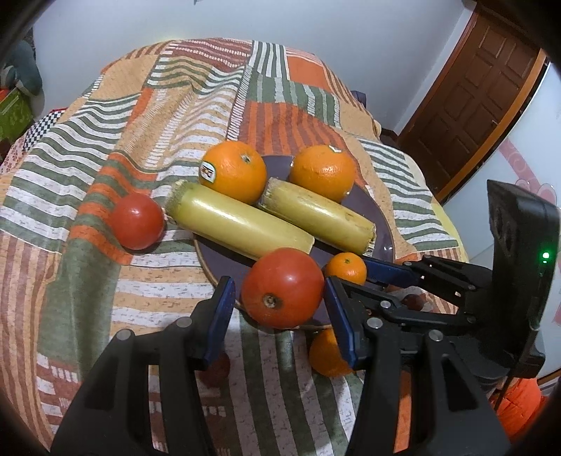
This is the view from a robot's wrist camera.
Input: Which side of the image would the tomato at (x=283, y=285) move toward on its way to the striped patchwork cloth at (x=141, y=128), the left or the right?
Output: left
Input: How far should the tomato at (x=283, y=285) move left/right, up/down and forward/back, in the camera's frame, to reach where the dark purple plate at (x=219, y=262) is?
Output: left: 47 millimeters; up: 3 millimeters; forward: 48 millimeters
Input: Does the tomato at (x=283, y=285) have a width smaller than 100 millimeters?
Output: yes
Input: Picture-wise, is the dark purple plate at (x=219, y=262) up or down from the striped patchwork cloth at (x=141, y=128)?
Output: down
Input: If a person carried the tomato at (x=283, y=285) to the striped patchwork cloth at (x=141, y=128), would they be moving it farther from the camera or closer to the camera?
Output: farther
